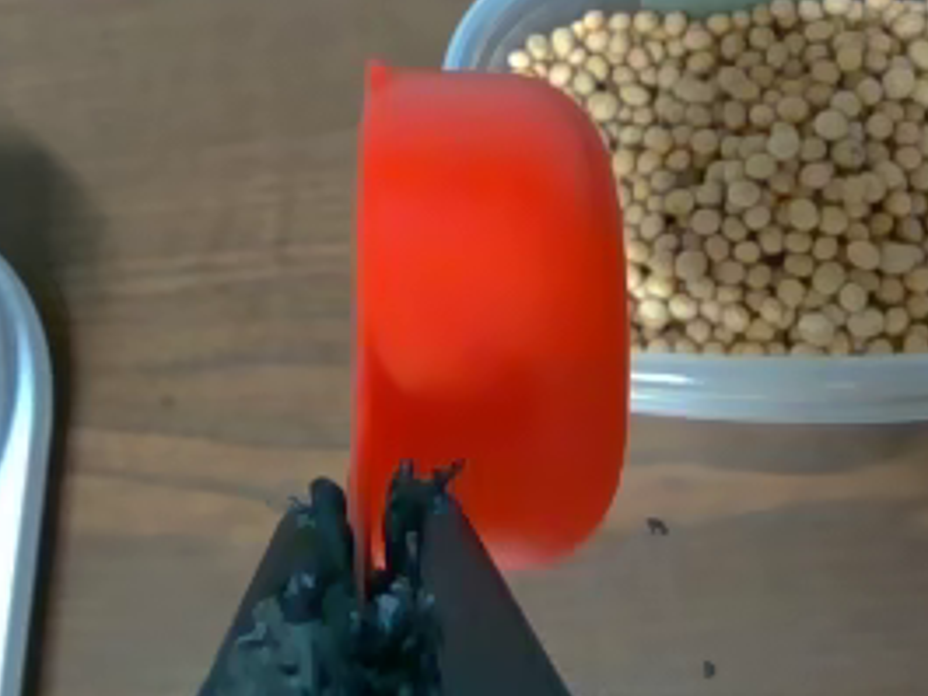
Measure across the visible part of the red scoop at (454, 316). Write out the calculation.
Physical span ~ 2.7 cm
Endpoints: (359, 314), (625, 321)
Span in the image = sqrt((625 - 359)**2 + (321 - 314)**2) = 266 px
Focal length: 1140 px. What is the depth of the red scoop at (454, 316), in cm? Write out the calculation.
Distance from the camera = focal length * physical span / span in the image = 1140 * 2.7 / 266 = 11.6 cm
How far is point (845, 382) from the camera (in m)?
0.233
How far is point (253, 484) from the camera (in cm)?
33.2
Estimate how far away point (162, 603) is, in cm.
32.6
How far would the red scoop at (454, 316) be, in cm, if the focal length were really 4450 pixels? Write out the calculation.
Distance from the camera = focal length * physical span / span in the image = 4450 * 2.7 / 266 = 45.2 cm
